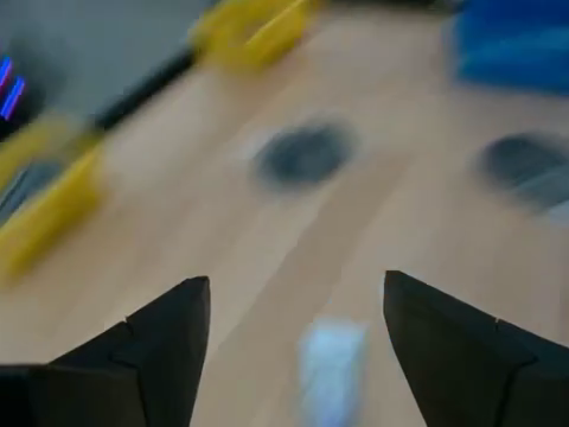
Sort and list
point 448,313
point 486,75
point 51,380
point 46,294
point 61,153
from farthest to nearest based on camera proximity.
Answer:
1. point 486,75
2. point 61,153
3. point 46,294
4. point 448,313
5. point 51,380

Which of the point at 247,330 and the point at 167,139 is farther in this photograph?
the point at 167,139

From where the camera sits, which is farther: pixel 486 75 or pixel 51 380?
pixel 486 75

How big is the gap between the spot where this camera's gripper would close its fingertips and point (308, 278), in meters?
0.185

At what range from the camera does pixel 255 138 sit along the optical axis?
410 millimetres

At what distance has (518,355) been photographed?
64 mm

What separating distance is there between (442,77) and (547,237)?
222mm

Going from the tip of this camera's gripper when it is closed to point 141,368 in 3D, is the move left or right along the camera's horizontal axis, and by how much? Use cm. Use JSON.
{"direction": "left", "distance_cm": 2.5}

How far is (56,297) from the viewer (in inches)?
12.11

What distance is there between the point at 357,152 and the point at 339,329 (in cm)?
18.0

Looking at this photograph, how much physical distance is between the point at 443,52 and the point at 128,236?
0.410 m

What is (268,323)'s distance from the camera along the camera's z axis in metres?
0.271

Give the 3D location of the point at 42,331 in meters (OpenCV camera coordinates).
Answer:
(-0.191, 0.093, 0.288)

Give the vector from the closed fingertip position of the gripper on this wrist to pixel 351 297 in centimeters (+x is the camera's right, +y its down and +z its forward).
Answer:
(4.4, 3.9, 16.8)

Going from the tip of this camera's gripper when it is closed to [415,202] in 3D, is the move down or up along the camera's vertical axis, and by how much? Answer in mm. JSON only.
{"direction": "up", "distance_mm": 30}

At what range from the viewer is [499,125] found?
373mm

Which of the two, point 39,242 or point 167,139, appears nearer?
point 39,242

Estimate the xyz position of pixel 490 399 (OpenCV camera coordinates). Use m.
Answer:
(0.035, 0.031, 0.067)

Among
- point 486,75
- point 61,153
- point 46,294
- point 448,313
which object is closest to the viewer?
point 448,313

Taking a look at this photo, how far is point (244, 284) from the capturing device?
0.970 feet

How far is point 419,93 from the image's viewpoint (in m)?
0.422

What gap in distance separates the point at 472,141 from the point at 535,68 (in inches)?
4.30

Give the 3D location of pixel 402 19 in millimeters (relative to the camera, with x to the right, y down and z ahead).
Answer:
(158, -262, 530)

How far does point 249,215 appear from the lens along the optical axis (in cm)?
34.1

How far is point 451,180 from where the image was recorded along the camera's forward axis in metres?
0.338

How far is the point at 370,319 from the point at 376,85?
0.925 feet

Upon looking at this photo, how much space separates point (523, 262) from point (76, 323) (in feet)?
1.099
